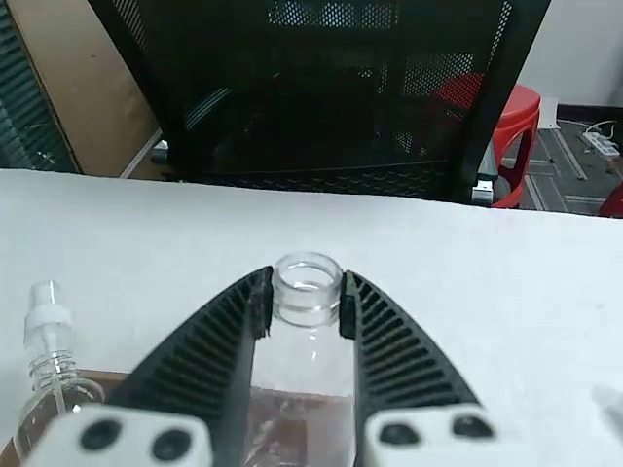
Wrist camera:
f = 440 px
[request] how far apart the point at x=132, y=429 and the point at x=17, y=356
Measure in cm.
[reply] 30.5 cm
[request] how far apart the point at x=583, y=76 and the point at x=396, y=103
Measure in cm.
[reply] 196.9 cm
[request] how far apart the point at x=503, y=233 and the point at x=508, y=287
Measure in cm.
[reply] 7.4 cm
